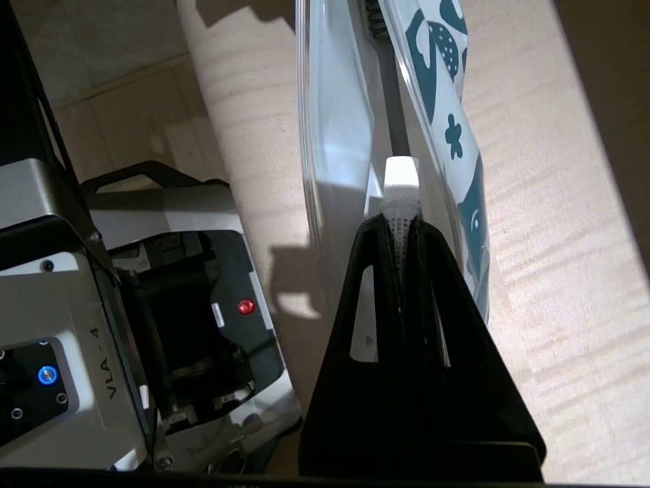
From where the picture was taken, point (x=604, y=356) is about 22.7cm away.
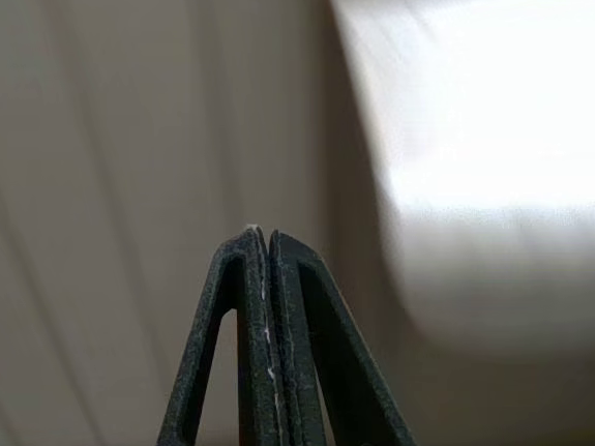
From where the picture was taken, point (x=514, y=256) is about 27.9cm away.
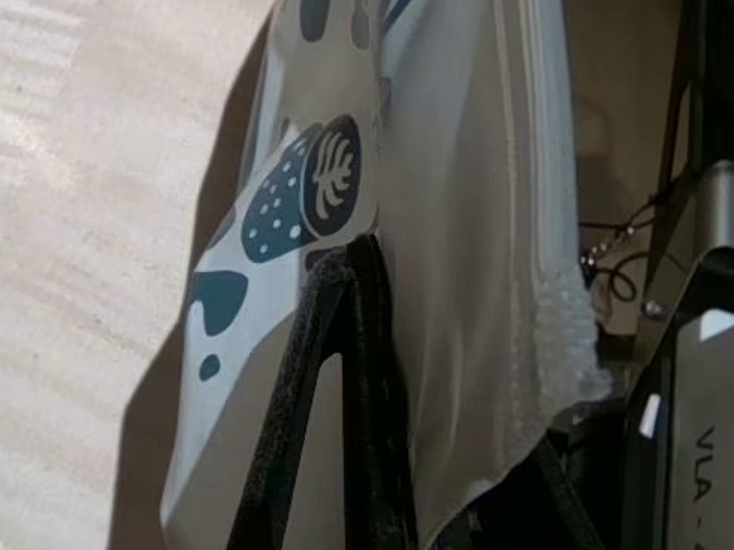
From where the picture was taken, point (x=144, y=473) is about 22.0cm away.
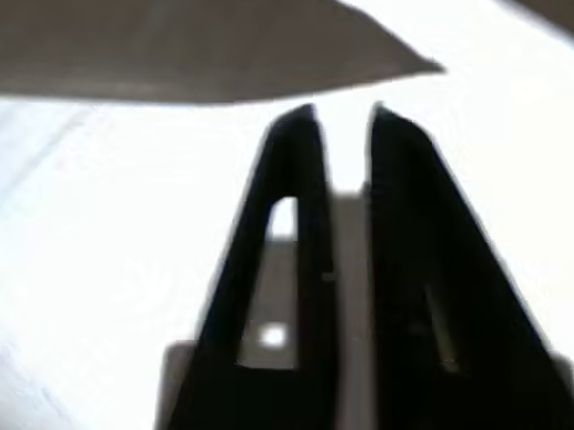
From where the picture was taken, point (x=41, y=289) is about 24.9cm away.
